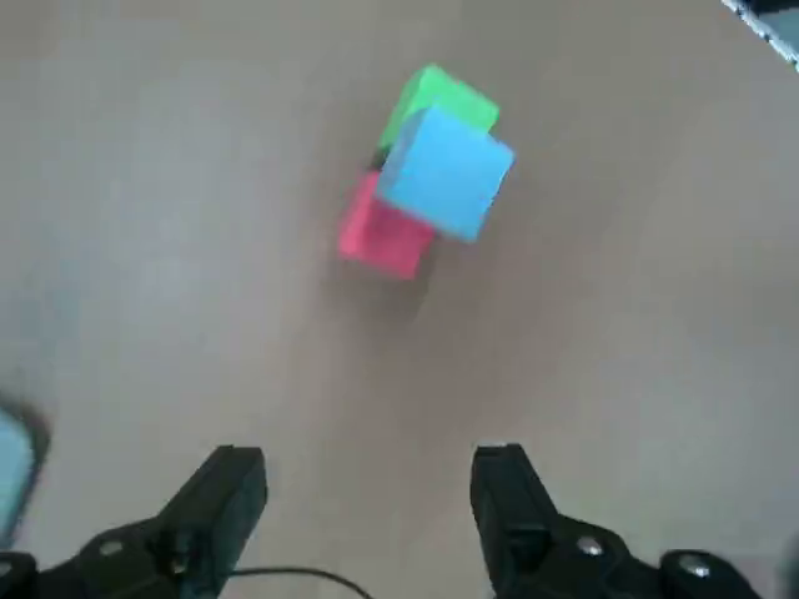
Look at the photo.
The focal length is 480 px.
Width across the blue cube seen at (445,169), please. In centimetres, please.
Approx. 7.3 centimeters.
Estimate the distance between the camera and the blue cube seen at (445,169). In centimetres, please.
Approx. 29.2 centimeters.
